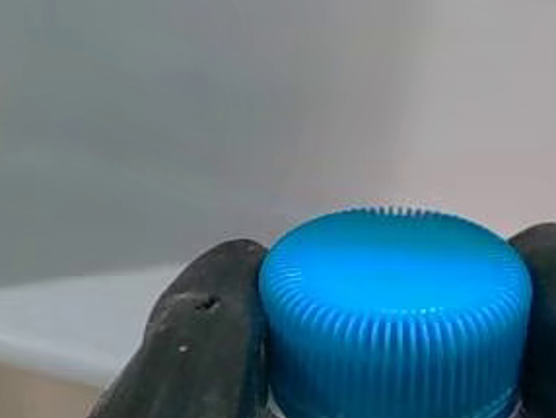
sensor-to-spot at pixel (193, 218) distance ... 19 cm
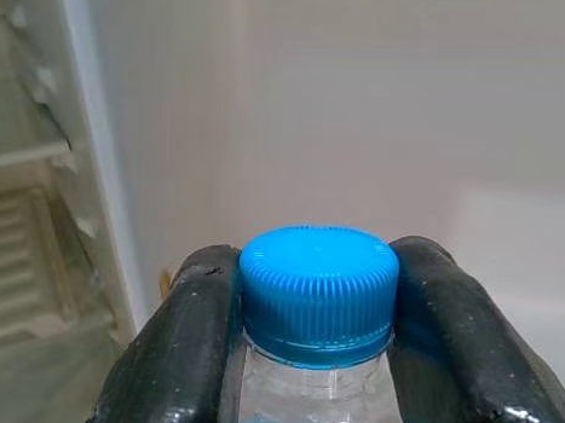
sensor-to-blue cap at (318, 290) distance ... 8 cm
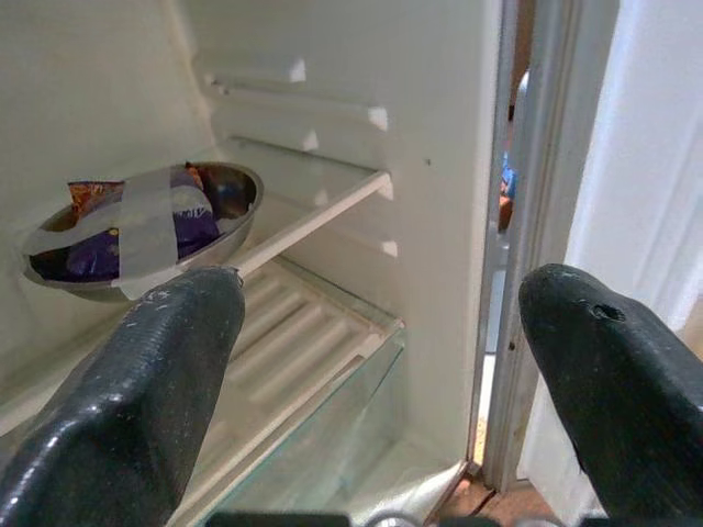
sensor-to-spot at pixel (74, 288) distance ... 26 cm
